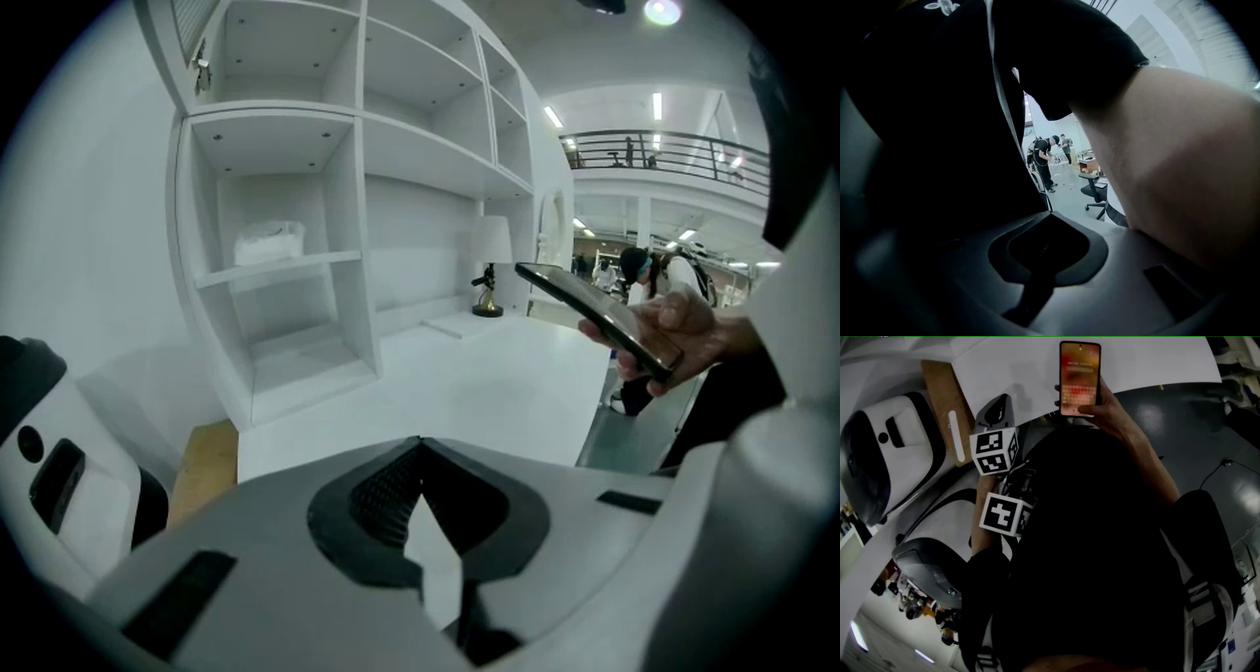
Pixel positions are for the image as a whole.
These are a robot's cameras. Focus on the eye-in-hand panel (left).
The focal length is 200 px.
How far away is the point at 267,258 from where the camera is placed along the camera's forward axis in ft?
0.823

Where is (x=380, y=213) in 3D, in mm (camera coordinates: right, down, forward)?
(-133, -402, 587)

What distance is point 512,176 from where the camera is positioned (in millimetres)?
540

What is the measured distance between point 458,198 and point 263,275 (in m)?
0.811

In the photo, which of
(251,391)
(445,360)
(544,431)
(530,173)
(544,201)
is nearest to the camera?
(544,431)

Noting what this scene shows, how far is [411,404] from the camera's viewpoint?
1.176 feet

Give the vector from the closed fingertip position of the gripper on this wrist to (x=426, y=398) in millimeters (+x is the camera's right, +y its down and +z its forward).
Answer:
(6, 70, 264)

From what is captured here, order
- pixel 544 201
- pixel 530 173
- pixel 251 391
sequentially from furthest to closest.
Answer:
pixel 544 201 → pixel 530 173 → pixel 251 391

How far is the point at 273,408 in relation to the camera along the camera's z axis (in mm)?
322

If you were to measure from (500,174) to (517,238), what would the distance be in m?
0.332

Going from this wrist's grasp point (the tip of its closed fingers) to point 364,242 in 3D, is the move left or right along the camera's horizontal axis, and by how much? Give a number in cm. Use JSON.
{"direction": "left", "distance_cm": 10.8}

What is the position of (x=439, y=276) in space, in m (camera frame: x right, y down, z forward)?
(0.080, -0.252, 0.826)

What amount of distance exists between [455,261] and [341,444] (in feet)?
2.730

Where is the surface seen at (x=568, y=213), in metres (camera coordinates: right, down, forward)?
(1.652, -1.356, 1.687)

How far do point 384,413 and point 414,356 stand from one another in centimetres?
22.2

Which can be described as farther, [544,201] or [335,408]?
[544,201]

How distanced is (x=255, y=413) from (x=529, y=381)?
0.572 m

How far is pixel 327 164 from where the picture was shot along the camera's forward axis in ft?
1.212

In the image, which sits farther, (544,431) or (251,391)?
(251,391)

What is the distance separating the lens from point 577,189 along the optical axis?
127.44 inches

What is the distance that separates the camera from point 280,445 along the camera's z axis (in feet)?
0.839

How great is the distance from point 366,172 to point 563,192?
7.255 feet

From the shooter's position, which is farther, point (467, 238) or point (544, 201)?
point (544, 201)

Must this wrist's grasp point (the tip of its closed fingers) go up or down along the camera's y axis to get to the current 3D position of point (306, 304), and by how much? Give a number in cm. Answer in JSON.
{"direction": "up", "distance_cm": 14.4}

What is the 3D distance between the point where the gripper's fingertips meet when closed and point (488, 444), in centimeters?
21.3

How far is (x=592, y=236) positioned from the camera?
380.1 centimetres

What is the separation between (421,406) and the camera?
354 millimetres
